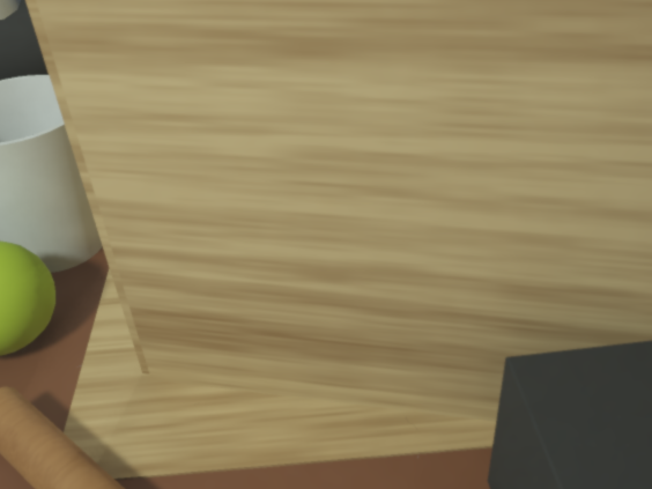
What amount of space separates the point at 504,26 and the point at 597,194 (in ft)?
0.24

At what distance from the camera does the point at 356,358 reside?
1.100 feet

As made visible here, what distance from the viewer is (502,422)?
11.19 inches

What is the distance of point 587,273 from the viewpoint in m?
0.28

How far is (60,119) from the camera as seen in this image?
0.46 meters

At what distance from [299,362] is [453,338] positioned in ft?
0.25

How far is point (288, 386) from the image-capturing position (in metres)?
0.36

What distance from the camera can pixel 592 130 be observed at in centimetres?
24.1

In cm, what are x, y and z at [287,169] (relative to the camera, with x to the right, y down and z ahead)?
(-1.5, -2.9, 27.5)

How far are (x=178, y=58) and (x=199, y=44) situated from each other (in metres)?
0.01

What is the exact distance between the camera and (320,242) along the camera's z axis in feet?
0.97

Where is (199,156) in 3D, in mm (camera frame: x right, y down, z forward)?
(-50, -35, 280)

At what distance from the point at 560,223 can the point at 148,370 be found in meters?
0.23

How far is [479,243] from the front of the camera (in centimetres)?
28.0

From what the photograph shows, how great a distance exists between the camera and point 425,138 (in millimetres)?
255

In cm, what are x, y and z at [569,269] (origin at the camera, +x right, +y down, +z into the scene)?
(9.6, 1.0, 27.9)

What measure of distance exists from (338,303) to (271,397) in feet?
0.26
